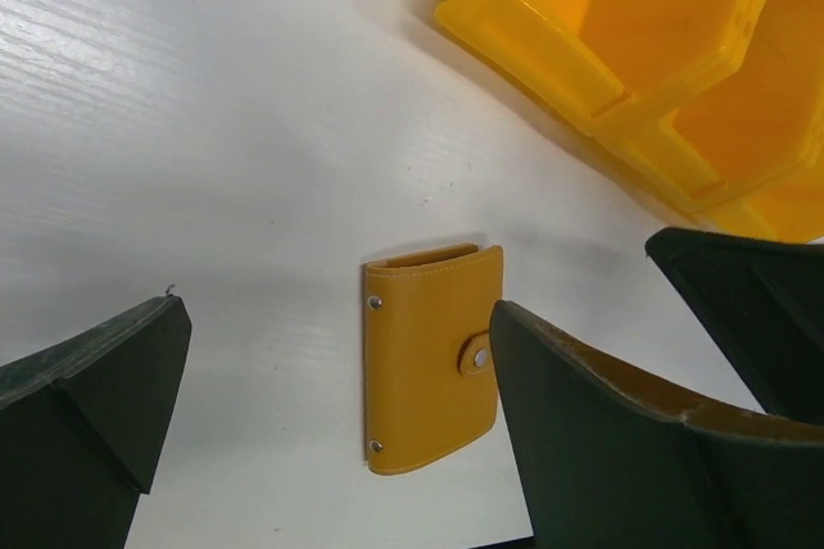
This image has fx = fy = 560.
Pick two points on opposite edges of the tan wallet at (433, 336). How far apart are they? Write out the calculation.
Physical span ≈ 10.5 cm
Edge pixels: (433, 250), (433, 459)
Span in the image = 459 - 250 = 209 px
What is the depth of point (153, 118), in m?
0.188
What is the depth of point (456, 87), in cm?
26.1
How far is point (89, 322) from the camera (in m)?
0.190
